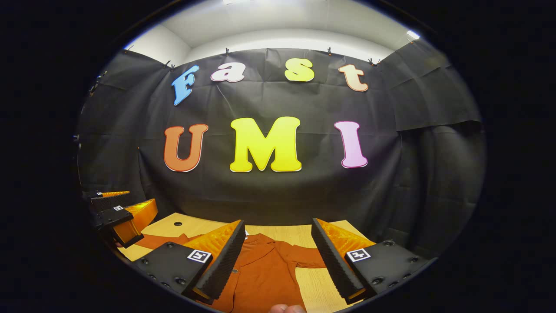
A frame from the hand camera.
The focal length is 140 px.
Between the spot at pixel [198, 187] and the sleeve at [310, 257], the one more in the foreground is the sleeve at [310, 257].
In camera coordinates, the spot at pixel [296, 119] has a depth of 0.728 m.
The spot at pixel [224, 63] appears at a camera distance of 0.698 m.
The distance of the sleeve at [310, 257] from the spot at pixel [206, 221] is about 0.632 m.
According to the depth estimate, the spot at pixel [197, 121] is 0.671 m from the camera.
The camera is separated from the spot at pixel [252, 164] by 0.709 m.
